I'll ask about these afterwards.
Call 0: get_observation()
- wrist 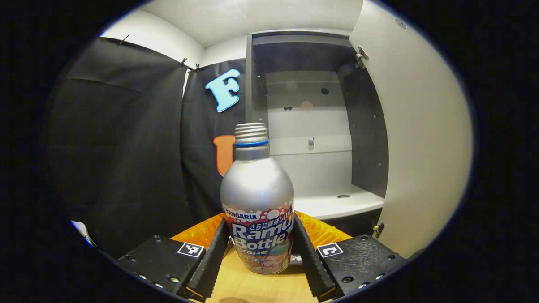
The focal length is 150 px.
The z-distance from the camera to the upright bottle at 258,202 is 91 mm.
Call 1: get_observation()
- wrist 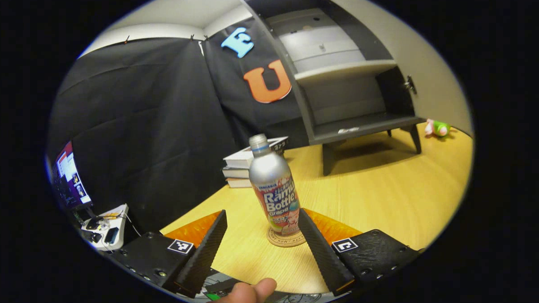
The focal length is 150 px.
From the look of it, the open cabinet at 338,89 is 484 mm from the camera.
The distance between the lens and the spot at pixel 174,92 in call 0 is 760 mm.
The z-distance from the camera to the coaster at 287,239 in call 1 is 221 mm.
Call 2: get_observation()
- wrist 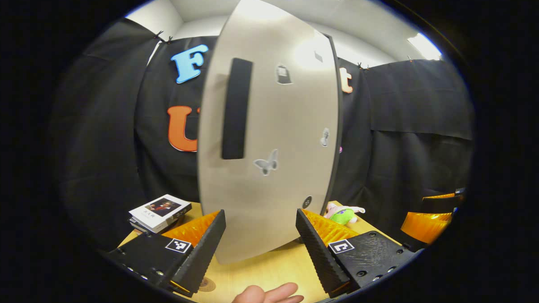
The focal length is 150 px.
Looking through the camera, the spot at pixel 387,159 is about 820 mm away.
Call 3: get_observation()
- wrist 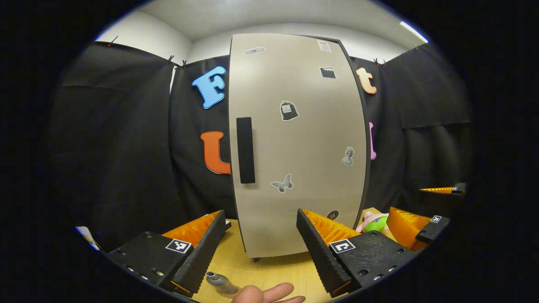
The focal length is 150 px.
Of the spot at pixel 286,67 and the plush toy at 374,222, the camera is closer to the spot at pixel 286,67.
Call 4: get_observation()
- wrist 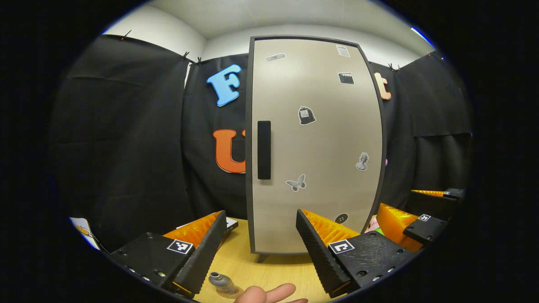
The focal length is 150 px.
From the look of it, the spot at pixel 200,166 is 855 mm from the camera.
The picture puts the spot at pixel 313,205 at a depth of 341 mm.
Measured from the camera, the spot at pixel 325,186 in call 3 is 324 mm away.
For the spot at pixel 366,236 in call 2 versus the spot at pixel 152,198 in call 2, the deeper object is the spot at pixel 152,198 in call 2.
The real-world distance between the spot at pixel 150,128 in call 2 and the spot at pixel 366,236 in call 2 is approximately 995 mm.
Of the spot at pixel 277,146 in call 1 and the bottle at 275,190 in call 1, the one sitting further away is the spot at pixel 277,146 in call 1.
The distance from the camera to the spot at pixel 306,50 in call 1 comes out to 497 mm.
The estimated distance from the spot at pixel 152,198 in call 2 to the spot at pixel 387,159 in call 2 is 1737 mm.
